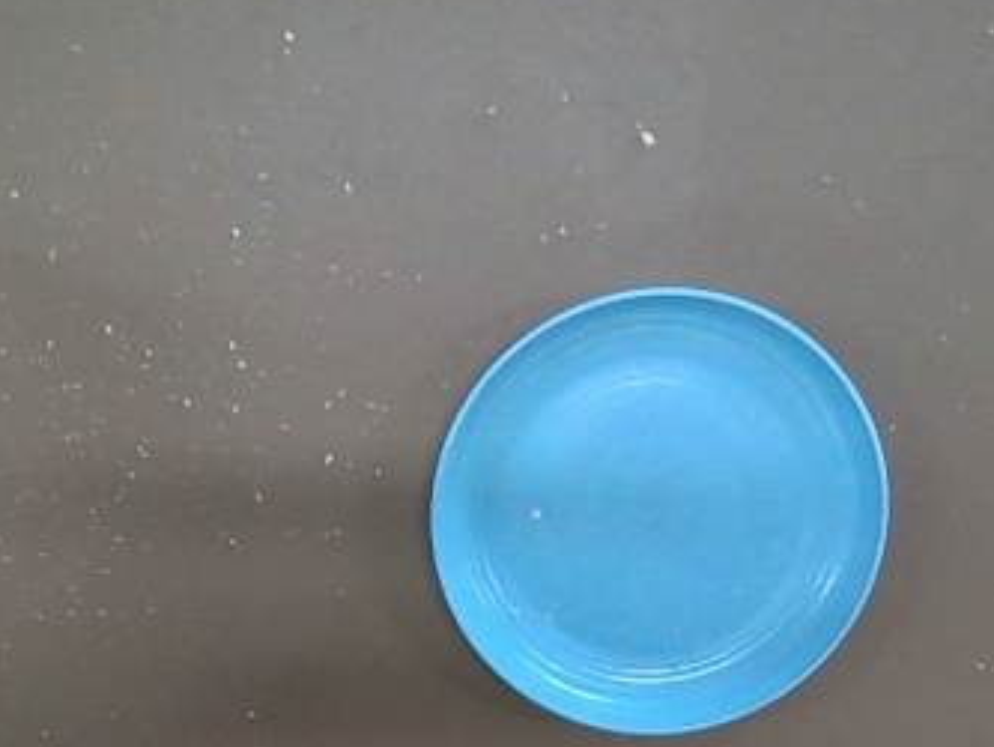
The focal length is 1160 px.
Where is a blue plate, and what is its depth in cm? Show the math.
Location: (661, 494)
Edge pixels: (499, 673), (822, 349)
Size in the image = sqrt((822 - 499)**2 + (673 - 349)**2) = 457 px
True size ~ 19.7 cm
Distance from the camera = focal length * true size / size in the image = 1160 * 19.7 / 457 = 50.0 cm
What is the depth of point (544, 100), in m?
0.483
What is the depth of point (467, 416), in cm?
49.4
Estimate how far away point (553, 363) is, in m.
0.497
